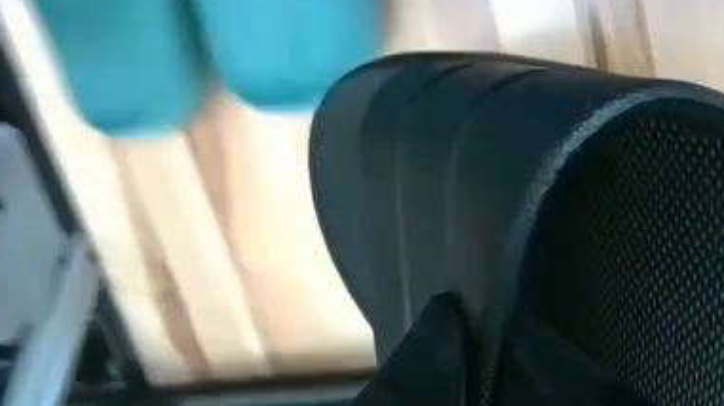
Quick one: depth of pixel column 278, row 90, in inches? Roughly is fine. 11
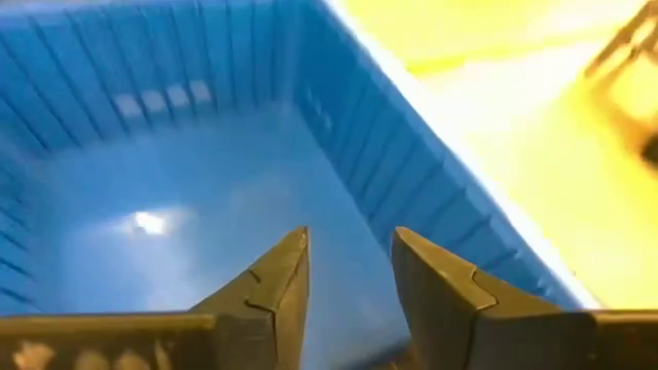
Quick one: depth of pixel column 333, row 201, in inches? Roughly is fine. 18
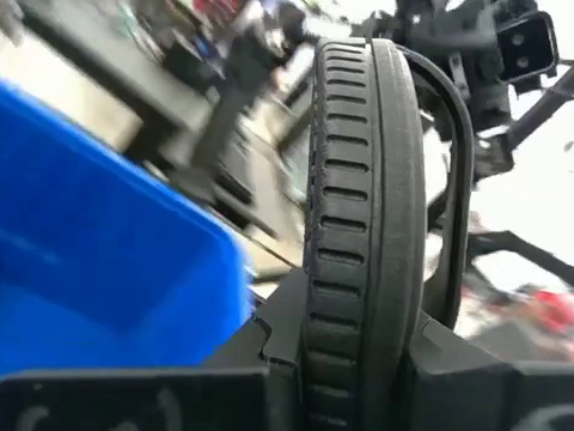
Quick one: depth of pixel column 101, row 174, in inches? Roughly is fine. 16
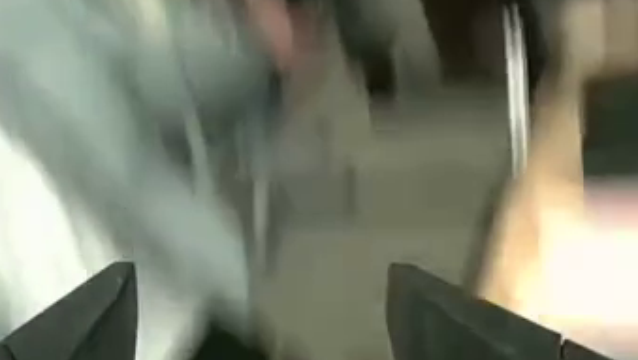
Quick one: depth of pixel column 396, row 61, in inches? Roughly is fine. 42
